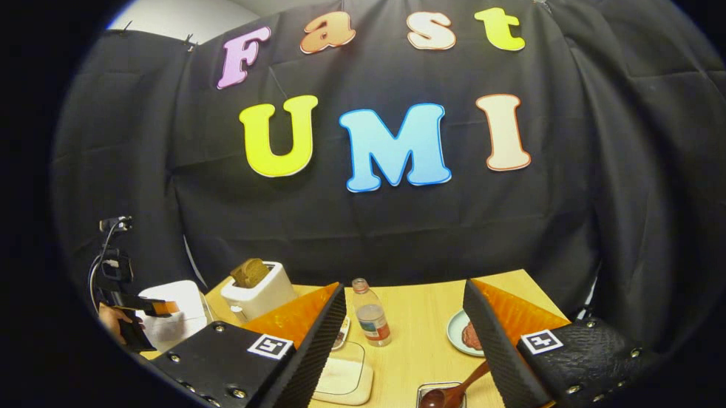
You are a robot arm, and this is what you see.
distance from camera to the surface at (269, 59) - 75.9 cm
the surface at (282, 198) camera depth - 84.9 cm
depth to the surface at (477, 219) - 72.5 cm
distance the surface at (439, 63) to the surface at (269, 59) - 68.9 cm
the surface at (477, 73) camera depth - 65.7 cm
